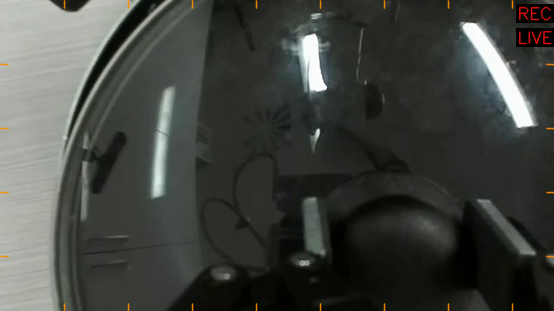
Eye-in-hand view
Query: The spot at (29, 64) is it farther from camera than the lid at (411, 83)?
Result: Yes
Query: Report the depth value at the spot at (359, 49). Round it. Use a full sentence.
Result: Seen from the camera, the spot at (359, 49) lies at a depth of 20 centimetres.
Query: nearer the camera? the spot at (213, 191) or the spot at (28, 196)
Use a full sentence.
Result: Of the spot at (213, 191) and the spot at (28, 196), the camera is closer to the spot at (213, 191).
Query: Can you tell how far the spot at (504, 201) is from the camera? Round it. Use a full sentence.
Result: The distance from the camera to the spot at (504, 201) is 20 centimetres.
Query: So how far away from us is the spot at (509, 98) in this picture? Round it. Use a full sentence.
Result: The camera's distance to the spot at (509, 98) comes out to 20 centimetres.
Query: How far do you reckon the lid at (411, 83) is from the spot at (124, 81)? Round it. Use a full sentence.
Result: A string stretched from the lid at (411, 83) to the spot at (124, 81) would measure 11 centimetres.
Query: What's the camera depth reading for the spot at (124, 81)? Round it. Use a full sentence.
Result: Looking through the camera, the spot at (124, 81) is about 20 centimetres away.
